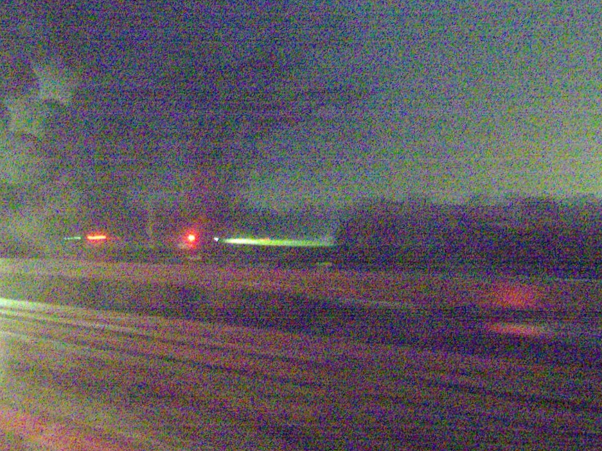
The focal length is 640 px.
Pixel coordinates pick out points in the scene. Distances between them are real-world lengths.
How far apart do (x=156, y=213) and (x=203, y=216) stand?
6188 cm

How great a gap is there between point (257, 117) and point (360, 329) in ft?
25.2

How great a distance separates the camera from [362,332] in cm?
1800

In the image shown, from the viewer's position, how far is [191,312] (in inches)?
850

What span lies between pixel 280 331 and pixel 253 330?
769 millimetres

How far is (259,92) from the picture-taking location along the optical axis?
61.1ft

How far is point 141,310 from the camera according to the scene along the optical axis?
20732 millimetres

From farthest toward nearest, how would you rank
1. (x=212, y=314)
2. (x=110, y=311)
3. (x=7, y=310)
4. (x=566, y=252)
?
(x=566, y=252) > (x=212, y=314) > (x=110, y=311) > (x=7, y=310)

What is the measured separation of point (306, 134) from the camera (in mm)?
17874

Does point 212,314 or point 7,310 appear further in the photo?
point 212,314

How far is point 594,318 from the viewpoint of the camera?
10.8 feet

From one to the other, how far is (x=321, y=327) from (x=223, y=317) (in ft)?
9.46

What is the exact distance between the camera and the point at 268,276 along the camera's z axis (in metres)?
4.61

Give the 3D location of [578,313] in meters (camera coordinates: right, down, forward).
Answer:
(1.43, 0.44, 3.47)

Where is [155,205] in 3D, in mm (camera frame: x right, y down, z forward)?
(-17532, -2366, 76005)

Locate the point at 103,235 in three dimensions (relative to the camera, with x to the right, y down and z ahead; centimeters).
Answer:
(-1430, 72, 4523)

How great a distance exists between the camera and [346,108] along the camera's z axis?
19244 mm

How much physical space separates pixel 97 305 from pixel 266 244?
18.3 meters

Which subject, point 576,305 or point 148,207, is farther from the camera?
point 148,207

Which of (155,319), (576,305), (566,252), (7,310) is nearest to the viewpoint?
(576,305)

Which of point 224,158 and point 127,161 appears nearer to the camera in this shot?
point 224,158

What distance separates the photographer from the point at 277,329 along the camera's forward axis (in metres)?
18.1

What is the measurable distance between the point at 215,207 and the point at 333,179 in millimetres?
3559
